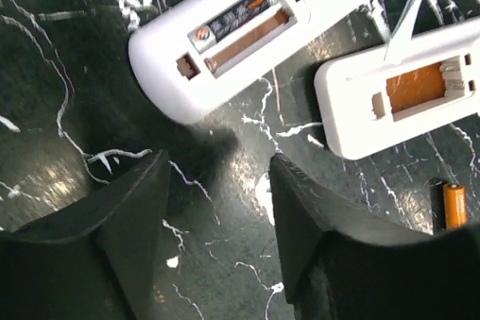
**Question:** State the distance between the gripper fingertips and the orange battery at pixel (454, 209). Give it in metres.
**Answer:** 0.149 metres

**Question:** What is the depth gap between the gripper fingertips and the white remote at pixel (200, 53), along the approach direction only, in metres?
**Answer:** 0.032 metres

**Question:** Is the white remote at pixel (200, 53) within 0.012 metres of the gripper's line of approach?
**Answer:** no

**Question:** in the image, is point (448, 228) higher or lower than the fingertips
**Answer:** lower

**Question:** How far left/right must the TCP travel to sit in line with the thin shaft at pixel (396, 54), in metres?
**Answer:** 0.083 metres right

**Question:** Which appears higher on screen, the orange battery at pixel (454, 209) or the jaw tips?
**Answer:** the jaw tips

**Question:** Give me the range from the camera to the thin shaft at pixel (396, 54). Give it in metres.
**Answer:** 0.172 metres

